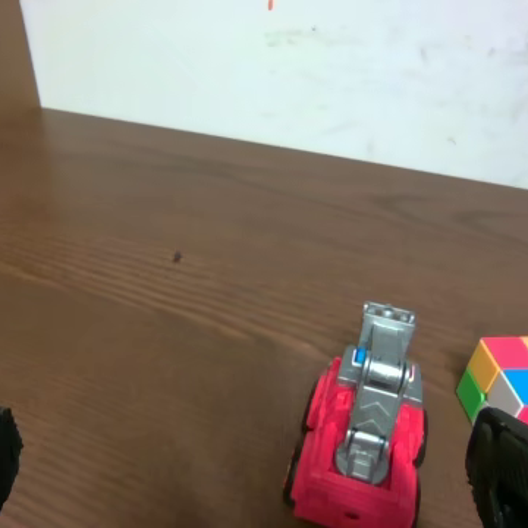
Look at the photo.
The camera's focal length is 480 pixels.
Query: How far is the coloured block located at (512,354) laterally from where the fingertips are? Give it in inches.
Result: Laterally, the coloured block located at (512,354) lies away from the gripper tips by 6.2 inches to the right.
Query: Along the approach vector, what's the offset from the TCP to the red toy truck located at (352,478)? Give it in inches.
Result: Looking down the gripper's axis, the fingertips are behind the red toy truck by 3.0 inches.
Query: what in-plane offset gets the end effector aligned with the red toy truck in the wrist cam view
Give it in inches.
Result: To center the red toy truck on the tool axis, the gripper moves 2.1 inches to the right and 4.2 inches down.
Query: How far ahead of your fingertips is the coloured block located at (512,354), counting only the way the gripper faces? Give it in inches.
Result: Looking down the gripper's axis, the fingertips are behind the coloured block located at (512,354) by 5.9 inches.
